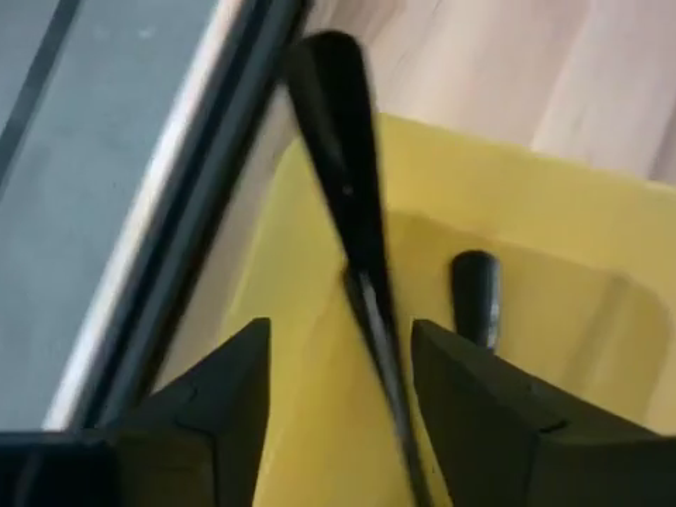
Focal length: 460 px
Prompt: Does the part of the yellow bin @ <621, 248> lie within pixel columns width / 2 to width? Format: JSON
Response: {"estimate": "yes"}

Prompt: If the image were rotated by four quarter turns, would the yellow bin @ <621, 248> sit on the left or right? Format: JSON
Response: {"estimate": "right"}

